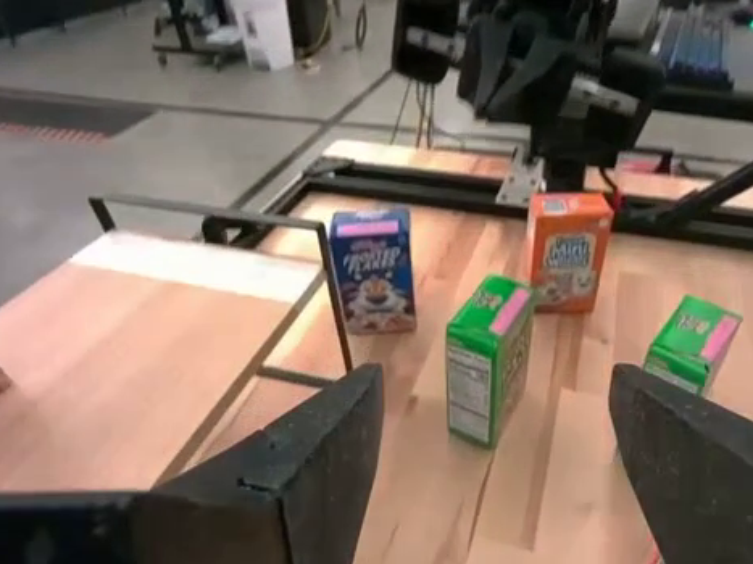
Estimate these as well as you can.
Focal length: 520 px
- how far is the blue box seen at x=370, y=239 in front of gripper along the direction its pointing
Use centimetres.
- 36.1 cm.
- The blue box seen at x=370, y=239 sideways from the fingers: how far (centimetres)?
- 8.4 cm to the left.
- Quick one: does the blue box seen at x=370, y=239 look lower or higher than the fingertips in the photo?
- Higher.
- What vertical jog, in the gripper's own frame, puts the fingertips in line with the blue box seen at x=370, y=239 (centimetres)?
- 5.8 cm down.
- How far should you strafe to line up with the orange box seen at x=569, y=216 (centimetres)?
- 9.8 cm to the right.
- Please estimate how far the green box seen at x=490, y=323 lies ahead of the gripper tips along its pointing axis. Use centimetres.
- 24.5 cm.
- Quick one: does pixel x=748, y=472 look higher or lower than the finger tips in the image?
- Lower.
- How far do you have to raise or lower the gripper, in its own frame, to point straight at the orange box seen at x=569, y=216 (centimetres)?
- 4.2 cm down.
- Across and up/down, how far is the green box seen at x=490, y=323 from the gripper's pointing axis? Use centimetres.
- 1.7 cm to the right and 9.0 cm down.
